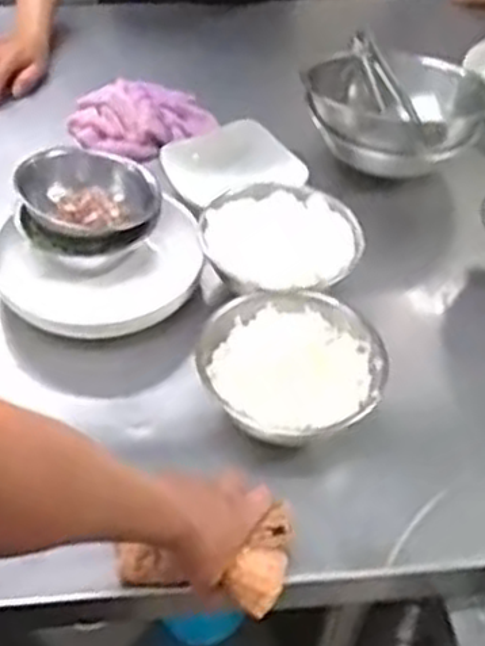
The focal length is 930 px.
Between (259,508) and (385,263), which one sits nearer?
(259,508)

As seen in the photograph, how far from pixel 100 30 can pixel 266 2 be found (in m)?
0.34

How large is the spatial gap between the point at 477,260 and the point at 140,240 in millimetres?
396

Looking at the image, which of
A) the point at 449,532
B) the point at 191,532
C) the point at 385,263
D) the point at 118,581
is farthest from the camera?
the point at 385,263

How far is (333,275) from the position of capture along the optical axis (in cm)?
95.0

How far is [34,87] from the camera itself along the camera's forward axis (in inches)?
50.43

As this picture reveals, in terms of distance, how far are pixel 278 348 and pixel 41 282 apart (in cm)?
28.4

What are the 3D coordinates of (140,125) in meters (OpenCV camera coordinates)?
(-0.137, -0.264, 1.213)

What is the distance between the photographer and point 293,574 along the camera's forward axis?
0.78 m

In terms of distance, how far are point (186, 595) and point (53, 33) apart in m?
1.03

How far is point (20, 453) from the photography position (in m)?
0.44

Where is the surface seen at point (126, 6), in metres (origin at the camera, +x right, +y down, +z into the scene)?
(-0.193, -0.527, 1.495)

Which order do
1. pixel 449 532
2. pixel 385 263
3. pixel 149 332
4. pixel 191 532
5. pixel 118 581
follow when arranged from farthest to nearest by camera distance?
pixel 385 263
pixel 149 332
pixel 449 532
pixel 118 581
pixel 191 532

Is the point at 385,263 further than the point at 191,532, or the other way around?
the point at 385,263

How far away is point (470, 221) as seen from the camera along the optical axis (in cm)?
110.8

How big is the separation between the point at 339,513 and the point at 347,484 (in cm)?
3.5

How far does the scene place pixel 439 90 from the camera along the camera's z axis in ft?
3.87

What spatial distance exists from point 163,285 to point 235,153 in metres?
0.20

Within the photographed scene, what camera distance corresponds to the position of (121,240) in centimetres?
98.3

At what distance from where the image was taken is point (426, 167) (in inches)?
44.76

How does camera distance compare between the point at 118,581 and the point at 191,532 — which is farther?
the point at 118,581

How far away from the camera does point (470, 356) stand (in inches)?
39.35

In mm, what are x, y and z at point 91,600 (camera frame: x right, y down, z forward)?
(-124, 224, 767)
